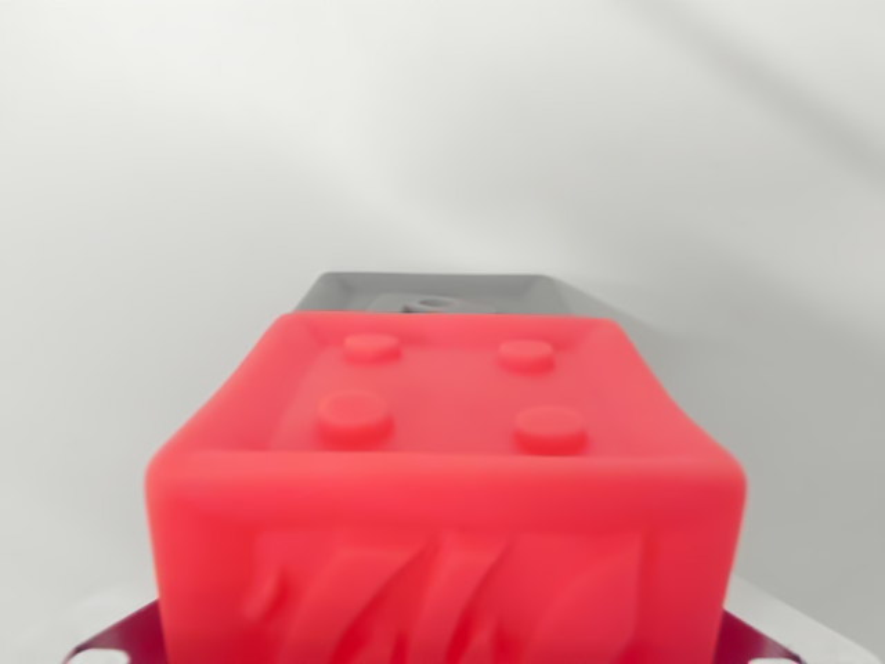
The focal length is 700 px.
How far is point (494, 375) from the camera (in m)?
0.089
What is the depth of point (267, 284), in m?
0.164
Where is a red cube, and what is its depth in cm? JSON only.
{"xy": [404, 490], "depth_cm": 6.6}
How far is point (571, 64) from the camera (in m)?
0.151
